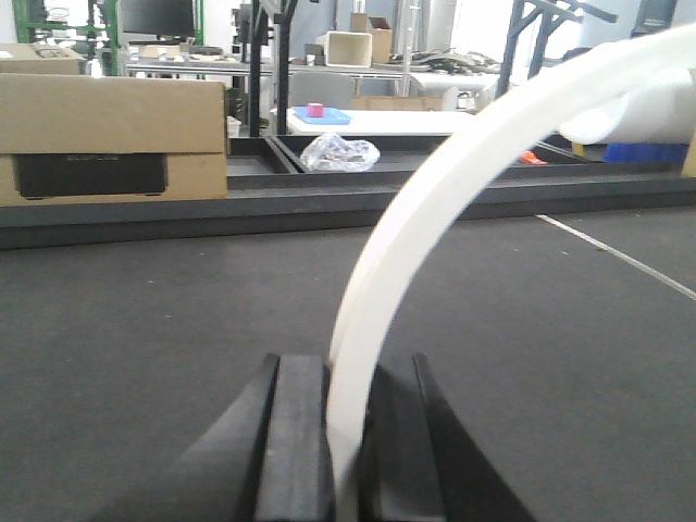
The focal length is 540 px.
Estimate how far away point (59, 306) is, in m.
0.759
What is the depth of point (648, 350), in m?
0.752
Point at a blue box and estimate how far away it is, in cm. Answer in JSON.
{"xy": [631, 152], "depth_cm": 169.9}
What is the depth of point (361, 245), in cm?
102.1
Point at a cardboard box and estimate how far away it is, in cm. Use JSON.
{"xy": [109, 136], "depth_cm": 91.2}
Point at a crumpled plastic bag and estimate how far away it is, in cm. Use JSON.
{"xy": [339, 153], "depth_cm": 177.6}
